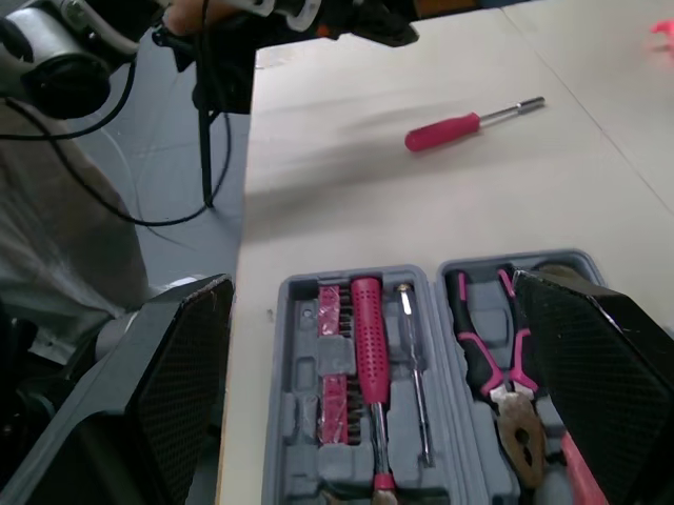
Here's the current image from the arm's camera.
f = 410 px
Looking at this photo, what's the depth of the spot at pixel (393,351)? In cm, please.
about 31 cm
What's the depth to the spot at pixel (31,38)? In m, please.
about 0.31 m
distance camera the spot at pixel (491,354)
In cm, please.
about 29 cm
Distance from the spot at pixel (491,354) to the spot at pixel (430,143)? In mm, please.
about 244 mm
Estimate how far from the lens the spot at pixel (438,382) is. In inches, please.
about 11 in
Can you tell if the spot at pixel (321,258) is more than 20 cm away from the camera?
yes
